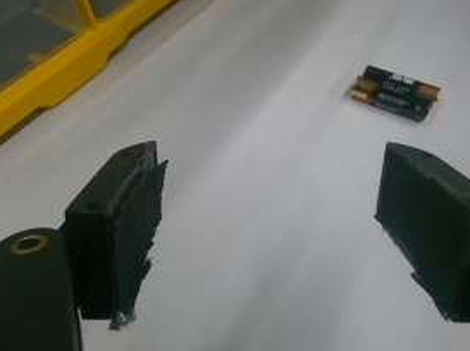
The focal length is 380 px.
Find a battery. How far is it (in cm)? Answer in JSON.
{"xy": [386, 88], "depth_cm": 24.7}
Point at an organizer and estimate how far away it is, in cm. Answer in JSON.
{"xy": [6, 12], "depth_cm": 21.3}
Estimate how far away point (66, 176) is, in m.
0.23
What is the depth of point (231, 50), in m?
0.29
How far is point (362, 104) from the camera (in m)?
0.26
